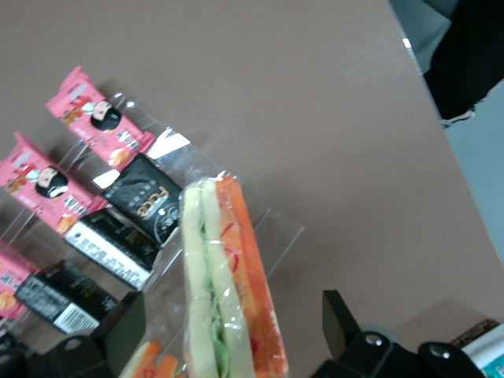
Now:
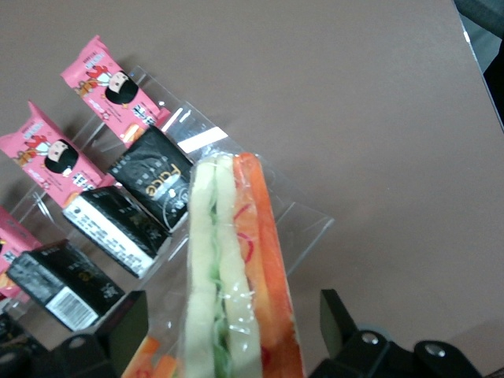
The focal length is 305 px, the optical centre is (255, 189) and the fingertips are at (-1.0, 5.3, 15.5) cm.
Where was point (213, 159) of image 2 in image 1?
[199, 184]
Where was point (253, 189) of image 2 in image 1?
[235, 209]
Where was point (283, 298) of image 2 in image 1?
[264, 298]
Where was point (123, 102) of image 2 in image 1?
[108, 129]
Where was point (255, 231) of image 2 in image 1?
[239, 245]
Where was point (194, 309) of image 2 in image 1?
[194, 314]
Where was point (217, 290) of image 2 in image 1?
[211, 297]
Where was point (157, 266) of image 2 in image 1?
[153, 278]
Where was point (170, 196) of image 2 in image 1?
[160, 215]
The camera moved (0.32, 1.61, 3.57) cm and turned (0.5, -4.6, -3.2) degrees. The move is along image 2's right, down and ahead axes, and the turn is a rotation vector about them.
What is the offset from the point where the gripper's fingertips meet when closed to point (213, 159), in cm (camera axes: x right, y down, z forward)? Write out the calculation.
Match in image 1: (199, 184)
Lens distortion: small
With the camera's turn undone = (199, 184) rotated by (-0.5, 4.6, 3.2) degrees = (224, 184)
Disparity in y = 184 - 159 = 25 px
Pixels from centre = 184 - 189 = -5 px
Depth = (focal length * move down - pixels from centre * move ahead) / disparity = (305 * 1.61 - (-5) * 3.57) / 25 = (491.05 - (-17.85)) / 25 = 508.9 / 25 = 20.4 cm
Right of the camera = (x - centre x) * depth / focal length = (213 - 255) * 20.4 / 305 = -2.8 cm
Down from the camera = (y - centre y) * depth / focal length = (159 - 189) * 20.4 / 305 = -2.0 cm
Offset = (right, down, depth) - fingertips = (-2.8, -2.0, 20.4) - (-1.0, 5.3, 15.5) = (-1.8, -7.3, 4.9) cm
Is that point where the fingertips would close? no
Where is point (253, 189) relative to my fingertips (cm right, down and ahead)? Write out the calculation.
Match in image 1: (235, 209)
Lens distortion: small
With the camera's turn undone = (235, 209) rotated by (-0.5, 4.6, 3.2) degrees = (258, 211)
Disparity in y = 211 - 189 = 22 px
Pixels from centre = 211 - 189 = 22 px
Depth = (focal length * move down - pixels from centre * move ahead) / disparity = (305 * 1.61 - 22 * 3.57) / 22 = (491.05 - 78.54) / 22 = 412.51 / 22 = 18.8 cm
Right of the camera = (x - centre x) * depth / focal length = (253 - 255) * 18.8 / 305 = -0.1 cm
Down from the camera = (y - centre y) * depth / focal length = (189 - 189) * 18.8 / 305 = 0.0 cm
Offset = (right, down, depth) - fingertips = (-0.1, 0.0, 18.8) - (-1.0, 5.3, 15.5) = (0.9, -5.3, 3.3) cm
Is that point where the fingertips would close? no
